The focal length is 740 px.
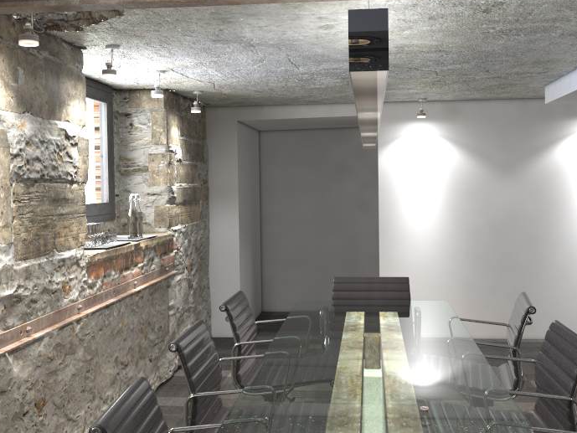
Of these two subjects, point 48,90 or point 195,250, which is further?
point 195,250

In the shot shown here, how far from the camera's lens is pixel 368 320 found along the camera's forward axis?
12.7ft

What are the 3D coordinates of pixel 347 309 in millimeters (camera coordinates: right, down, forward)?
(332, 526, 4208)

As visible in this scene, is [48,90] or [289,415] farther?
[48,90]

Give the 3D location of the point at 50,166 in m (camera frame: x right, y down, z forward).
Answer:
(-1.11, -0.23, 3.47)

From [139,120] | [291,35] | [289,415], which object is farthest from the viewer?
[139,120]

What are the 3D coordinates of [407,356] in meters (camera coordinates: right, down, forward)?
(0.49, 0.57, 3.06)

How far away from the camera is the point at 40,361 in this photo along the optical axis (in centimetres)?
339

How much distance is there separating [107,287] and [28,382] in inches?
38.8

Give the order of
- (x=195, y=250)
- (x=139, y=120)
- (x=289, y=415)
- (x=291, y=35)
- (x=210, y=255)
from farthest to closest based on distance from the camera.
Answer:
(x=210, y=255) > (x=195, y=250) > (x=139, y=120) > (x=291, y=35) > (x=289, y=415)

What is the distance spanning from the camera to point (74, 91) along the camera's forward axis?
380 centimetres

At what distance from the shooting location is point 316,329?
12.0ft

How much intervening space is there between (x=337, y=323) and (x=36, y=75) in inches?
73.8

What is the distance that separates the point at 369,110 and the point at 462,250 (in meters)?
4.82

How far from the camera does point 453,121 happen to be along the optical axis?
664 cm

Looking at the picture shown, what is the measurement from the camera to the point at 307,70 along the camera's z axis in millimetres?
4755

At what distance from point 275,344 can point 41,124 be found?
1.46m

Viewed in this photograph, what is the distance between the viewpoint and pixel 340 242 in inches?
321

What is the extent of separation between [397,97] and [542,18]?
9.97ft

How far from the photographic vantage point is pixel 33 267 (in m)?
3.31

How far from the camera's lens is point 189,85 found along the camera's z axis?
5405 mm

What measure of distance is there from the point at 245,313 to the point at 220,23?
1532mm

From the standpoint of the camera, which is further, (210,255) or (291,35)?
(210,255)
